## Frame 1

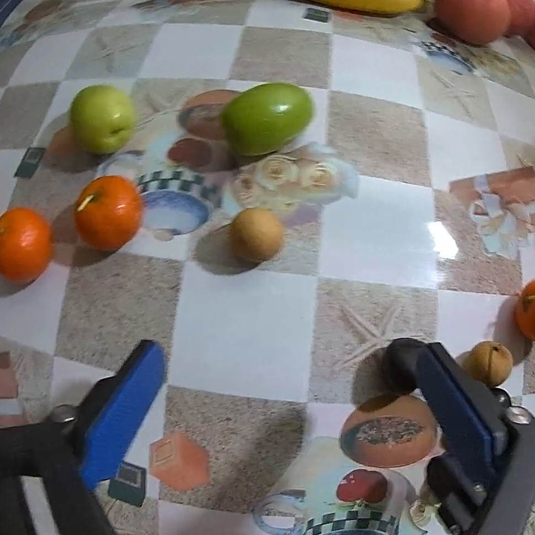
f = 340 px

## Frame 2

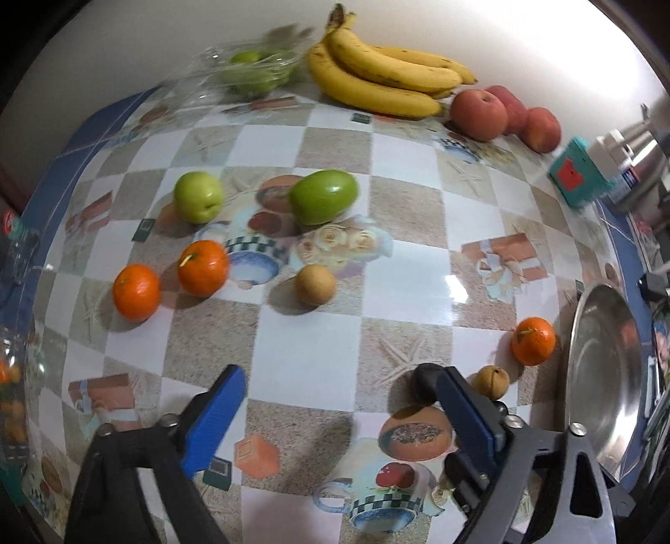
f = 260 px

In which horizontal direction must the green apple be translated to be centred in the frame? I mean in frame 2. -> right
